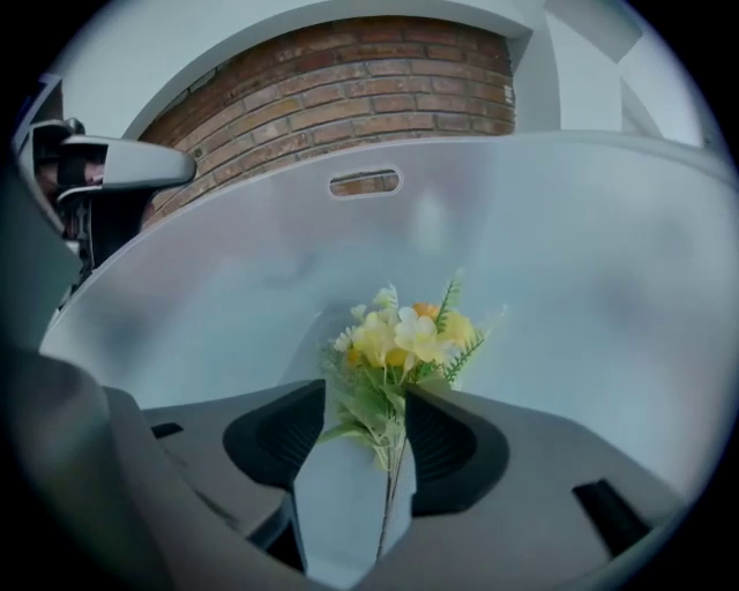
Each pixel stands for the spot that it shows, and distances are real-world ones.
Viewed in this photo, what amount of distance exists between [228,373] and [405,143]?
0.412 metres

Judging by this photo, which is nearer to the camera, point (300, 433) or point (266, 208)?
point (300, 433)

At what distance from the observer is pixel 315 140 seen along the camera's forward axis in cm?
38.8

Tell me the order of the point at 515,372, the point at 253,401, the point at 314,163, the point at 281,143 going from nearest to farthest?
the point at 253,401 → the point at 314,163 → the point at 515,372 → the point at 281,143

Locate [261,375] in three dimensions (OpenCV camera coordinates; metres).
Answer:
(-0.166, 0.127, 0.229)

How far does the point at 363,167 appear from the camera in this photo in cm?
15.8

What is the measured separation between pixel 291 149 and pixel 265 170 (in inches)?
4.21

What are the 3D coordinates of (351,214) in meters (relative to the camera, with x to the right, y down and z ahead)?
(-0.021, -0.094, 0.195)

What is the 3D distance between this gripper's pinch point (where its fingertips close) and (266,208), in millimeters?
207

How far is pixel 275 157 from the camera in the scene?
15.90 inches

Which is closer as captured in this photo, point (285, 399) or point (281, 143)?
point (285, 399)

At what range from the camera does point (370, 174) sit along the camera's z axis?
1.526 feet

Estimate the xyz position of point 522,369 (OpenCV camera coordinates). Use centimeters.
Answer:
(20.5, 10.2, 17.7)

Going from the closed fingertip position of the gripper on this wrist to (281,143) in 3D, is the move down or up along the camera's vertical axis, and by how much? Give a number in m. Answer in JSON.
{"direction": "up", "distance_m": 0.490}

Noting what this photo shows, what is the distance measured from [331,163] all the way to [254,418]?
214mm

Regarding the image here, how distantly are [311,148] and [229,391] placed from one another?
0.612m

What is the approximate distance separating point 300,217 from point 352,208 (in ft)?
0.217

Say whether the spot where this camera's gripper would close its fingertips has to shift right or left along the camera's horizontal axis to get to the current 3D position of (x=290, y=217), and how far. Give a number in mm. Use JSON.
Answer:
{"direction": "left", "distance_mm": 91}

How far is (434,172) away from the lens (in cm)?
14.3

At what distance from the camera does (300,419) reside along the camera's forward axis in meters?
0.068

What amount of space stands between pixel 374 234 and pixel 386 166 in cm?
7.8

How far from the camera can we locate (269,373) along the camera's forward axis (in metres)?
0.230

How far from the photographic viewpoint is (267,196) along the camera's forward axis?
0.561 ft

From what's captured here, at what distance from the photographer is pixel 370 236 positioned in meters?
0.206

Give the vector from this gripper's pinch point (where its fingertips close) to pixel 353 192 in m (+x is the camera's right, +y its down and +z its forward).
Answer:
(-0.041, -0.370, 0.390)

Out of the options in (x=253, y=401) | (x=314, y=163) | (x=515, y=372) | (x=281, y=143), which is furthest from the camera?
(x=281, y=143)
